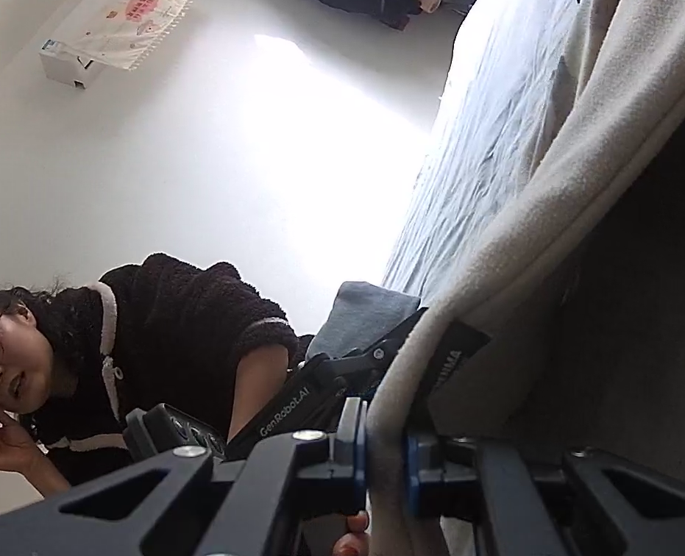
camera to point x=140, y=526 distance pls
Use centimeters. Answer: 6.3 cm
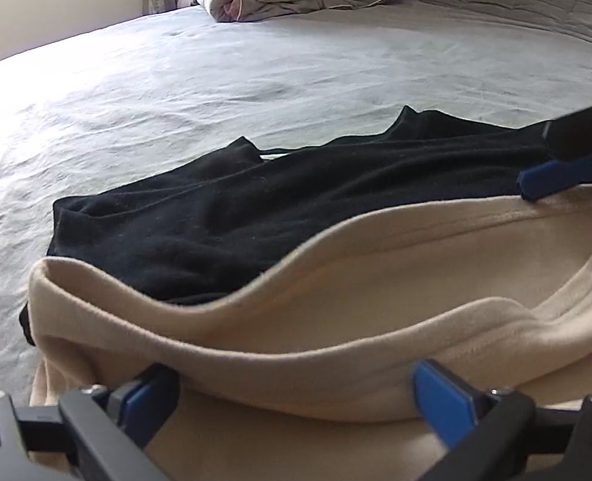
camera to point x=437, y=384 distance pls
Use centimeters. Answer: 12.2 cm
